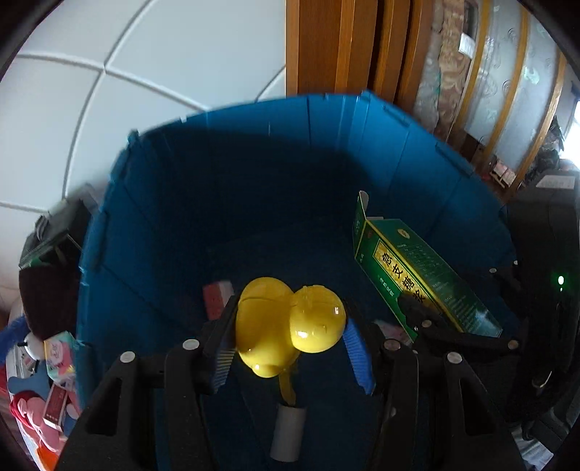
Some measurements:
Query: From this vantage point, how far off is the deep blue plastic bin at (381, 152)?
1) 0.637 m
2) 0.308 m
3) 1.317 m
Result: 2) 0.308 m
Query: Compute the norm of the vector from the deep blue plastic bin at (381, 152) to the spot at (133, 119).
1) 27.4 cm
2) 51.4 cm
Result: 2) 51.4 cm
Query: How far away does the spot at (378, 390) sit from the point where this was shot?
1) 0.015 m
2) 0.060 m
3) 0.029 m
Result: 2) 0.060 m
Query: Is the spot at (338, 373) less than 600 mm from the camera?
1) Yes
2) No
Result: 1) Yes
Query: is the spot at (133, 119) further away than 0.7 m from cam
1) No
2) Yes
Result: 1) No
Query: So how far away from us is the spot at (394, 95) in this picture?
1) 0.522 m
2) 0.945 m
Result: 1) 0.522 m
